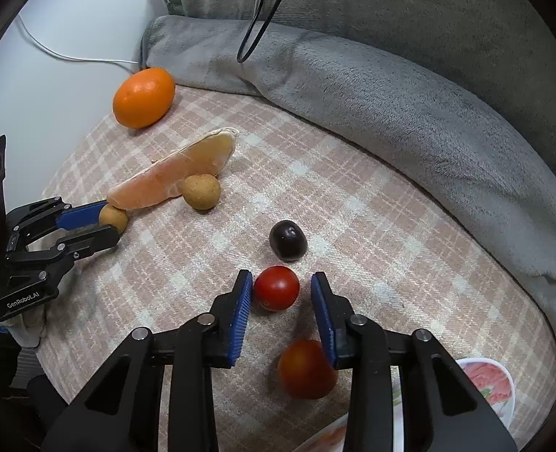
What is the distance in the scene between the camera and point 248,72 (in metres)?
0.170

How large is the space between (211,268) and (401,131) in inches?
5.98

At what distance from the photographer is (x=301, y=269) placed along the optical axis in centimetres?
13.0

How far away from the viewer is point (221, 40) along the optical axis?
0.568 ft

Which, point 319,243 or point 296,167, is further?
point 296,167

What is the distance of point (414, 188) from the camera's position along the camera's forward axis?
0.143 m

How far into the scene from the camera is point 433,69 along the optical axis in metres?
0.103

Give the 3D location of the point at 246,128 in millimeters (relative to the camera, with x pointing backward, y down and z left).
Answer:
(-177, -84, 27)

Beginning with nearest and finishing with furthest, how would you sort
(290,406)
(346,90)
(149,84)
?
(290,406) → (346,90) → (149,84)

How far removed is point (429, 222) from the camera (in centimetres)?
13.2

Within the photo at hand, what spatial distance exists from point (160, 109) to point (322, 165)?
6.95 inches

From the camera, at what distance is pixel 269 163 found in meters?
0.161

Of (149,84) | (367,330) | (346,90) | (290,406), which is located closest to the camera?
(367,330)

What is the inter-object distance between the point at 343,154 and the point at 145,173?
0.146m

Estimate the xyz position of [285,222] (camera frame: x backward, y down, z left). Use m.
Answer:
(-0.122, -0.002, -0.004)

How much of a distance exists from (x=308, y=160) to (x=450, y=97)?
4.63 inches

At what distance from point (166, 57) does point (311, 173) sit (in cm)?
26.9

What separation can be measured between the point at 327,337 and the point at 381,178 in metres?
0.121

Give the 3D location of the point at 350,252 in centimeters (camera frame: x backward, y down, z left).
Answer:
(-13.1, 1.6, -4.4)

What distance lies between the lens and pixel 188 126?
0.188 metres

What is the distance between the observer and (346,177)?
0.151 meters

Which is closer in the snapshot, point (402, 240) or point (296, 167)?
point (402, 240)
